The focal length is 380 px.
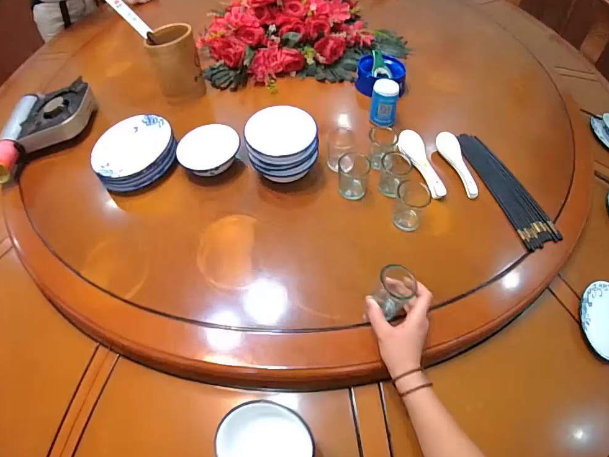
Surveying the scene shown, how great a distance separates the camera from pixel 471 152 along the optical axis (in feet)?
2.216

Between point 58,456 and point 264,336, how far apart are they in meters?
0.422

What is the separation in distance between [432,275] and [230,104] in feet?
1.836

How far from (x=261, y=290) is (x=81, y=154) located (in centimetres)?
51.9

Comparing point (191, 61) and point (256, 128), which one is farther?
point (191, 61)

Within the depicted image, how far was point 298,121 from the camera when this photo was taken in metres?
0.591

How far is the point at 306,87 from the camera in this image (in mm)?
806

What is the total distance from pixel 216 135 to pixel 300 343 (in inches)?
15.35

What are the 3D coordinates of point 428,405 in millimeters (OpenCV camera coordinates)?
(146, 199, 389)

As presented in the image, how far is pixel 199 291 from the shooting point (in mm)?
540

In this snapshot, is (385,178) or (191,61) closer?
(385,178)

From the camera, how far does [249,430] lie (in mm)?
373

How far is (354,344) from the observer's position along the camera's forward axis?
48.3 centimetres

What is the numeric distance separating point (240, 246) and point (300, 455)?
328 mm

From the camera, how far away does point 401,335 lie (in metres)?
0.445

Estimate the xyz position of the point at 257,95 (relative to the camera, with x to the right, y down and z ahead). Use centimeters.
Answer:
(-10.0, -29.7, 80.8)

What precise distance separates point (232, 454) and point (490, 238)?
51.3 centimetres

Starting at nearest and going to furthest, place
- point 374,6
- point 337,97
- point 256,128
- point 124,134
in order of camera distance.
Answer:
point 256,128 < point 124,134 < point 337,97 < point 374,6

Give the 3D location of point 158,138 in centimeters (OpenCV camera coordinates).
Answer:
(-26.7, -17.3, 65.8)

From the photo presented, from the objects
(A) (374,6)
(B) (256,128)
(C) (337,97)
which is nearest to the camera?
(B) (256,128)

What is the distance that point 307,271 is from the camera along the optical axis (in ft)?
1.840

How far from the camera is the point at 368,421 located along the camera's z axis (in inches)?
19.37
